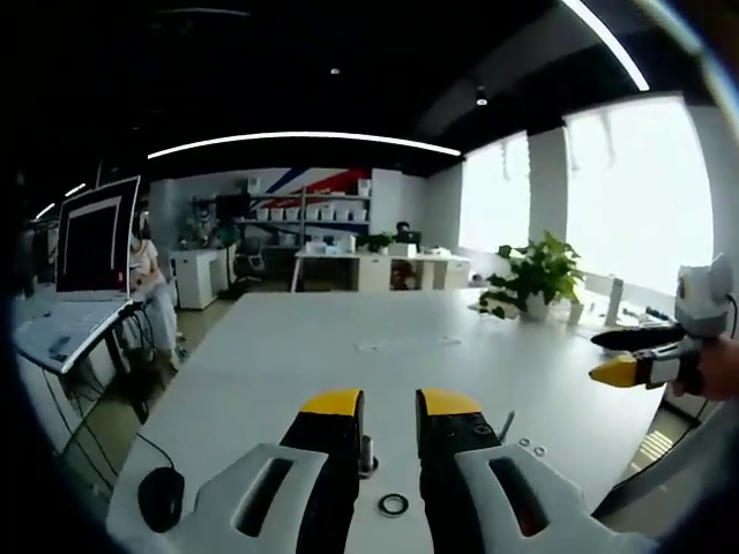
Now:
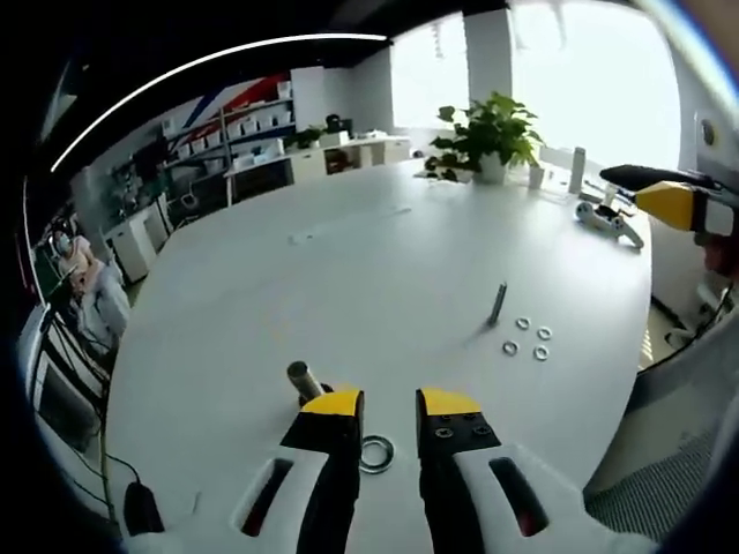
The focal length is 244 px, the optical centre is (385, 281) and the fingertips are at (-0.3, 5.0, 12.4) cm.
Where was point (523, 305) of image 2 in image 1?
[529, 428]
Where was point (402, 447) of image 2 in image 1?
[414, 503]
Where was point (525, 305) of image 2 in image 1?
[531, 429]
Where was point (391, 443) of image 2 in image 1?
[406, 499]
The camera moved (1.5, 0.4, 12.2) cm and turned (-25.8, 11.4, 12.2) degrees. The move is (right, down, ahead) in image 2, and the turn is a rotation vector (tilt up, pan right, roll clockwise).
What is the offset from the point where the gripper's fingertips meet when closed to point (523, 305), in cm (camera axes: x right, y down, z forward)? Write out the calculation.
Match in image 1: (529, 428)
Lens distortion: too large to triangulate
Depth ≈ 29.0 cm
Right of the camera ≈ 18.6 cm
Down from the camera ≈ 3.2 cm
From the fingertips = (right, down, depth) − fingertips = (18.6, 3.2, 29.0) − (-0.3, 5.0, 12.4) = (18.9, -1.8, 16.6) cm
Between the fingers? no
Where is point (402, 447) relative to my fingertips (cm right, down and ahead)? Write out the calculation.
Match in image 1: (414, 503)
Lens distortion: too large to triangulate
Depth ≈ 16.9 cm
Right of the camera ≈ 1.4 cm
Down from the camera ≈ 13.8 cm
From the fingertips = (right, down, depth) − fingertips = (1.4, 13.8, 16.9) − (-0.3, 5.0, 12.4) = (1.7, 8.8, 4.5) cm
Between the fingers? no
